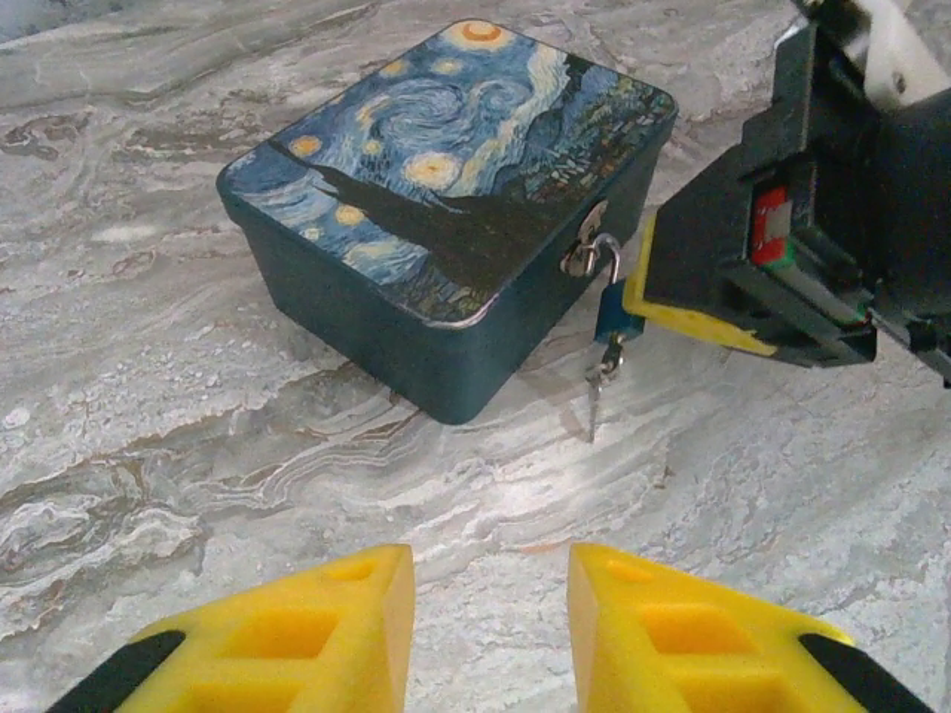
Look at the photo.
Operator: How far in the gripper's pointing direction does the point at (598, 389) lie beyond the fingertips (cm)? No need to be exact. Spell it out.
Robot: sixteen centimetres
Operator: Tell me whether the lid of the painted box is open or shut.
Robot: The lid of the box is shut.
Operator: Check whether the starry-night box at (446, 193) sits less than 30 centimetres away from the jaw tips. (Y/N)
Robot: Y
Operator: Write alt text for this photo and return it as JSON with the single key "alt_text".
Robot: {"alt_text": "Yellow gripper fingers in front of a dark box with a swirling night-sky painting on its lid, on a grey marbled surface, with a second black and yellow gripper at the right."}
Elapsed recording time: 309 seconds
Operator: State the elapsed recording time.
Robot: 309 seconds
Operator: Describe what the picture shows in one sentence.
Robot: A dark teal box decorated with a swirling starry sky sits on a grey marbled surface, with a black and yellow gripper next to its latch and two yellow gripper fingers in the foreground.
